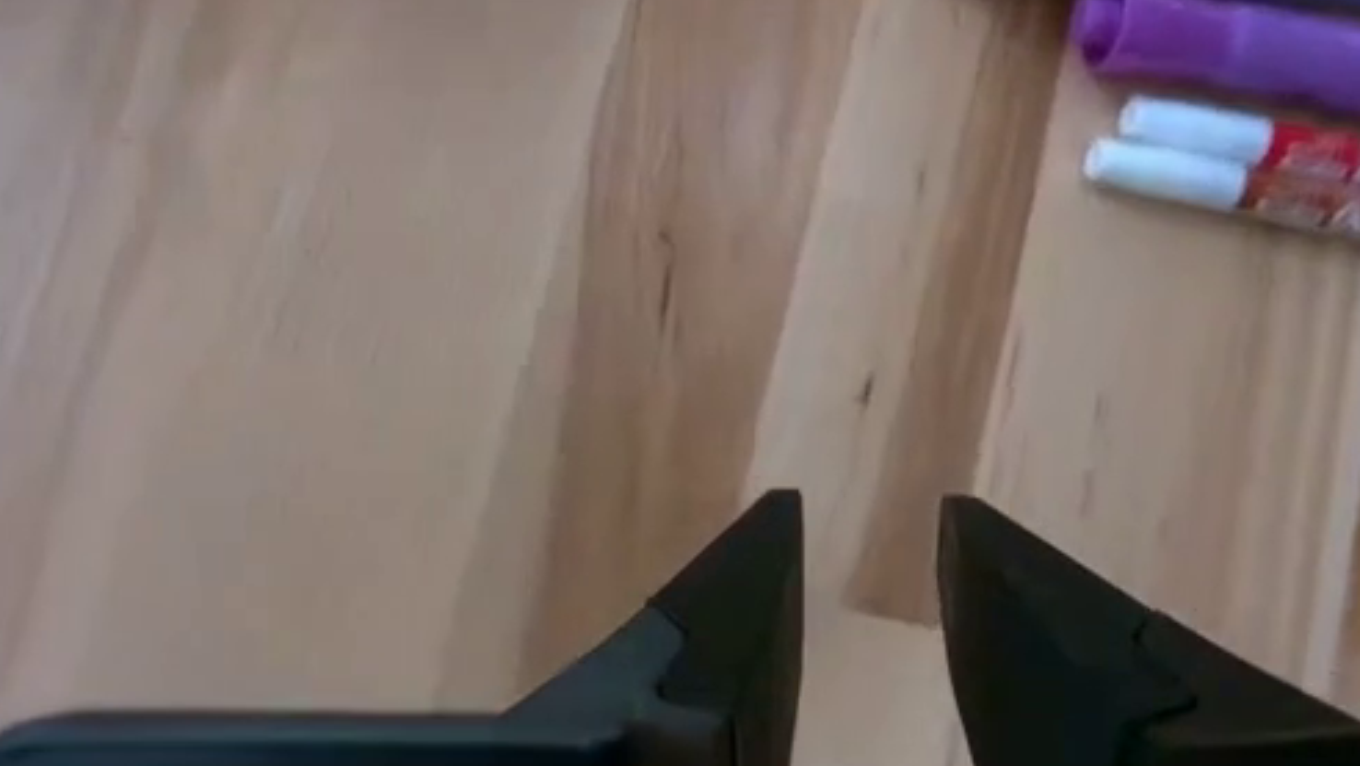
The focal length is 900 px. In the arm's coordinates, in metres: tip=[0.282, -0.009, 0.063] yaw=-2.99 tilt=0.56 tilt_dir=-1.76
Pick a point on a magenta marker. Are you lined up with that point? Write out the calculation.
Magenta marker: pixel (1151, 31)
Spot straight below the gripper: (794, 543)
Gap right in the picture: about 0.069 m
Gap up in the picture: about 0.102 m
Picture right, in the arm's axes = (cos(yaw), sin(yaw)) = (cos(-2.99), sin(-2.99)) = (-0.989, -0.151)
Picture up, in the arm's axes = (-sin(yaw), cos(yaw)) = (0.151, -0.989)
Move = gap right * picture right + gap up * picture up = 0.069 * (-0.989, -0.151) + 0.102 * (0.151, -0.989) = (-0.053, -0.111) m
Target = tip + move = (0.282, -0.009) + (-0.053, -0.111) = (0.229, -0.120) m
Length of the move = sqrt((-0.053)^2 + (-0.111)^2) = 0.123 m
Lined up (within 0.02 m)? 0.123 >= 0.02, so no
